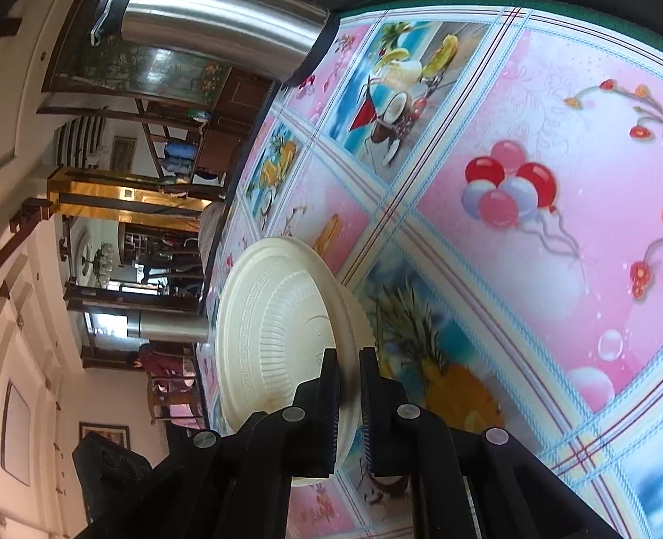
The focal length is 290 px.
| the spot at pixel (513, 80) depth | 4 inches |
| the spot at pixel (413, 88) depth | 6 inches |
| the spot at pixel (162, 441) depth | 140 inches |
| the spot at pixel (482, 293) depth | 4 inches |
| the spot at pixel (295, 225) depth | 10 inches |
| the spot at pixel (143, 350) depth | 105 inches |
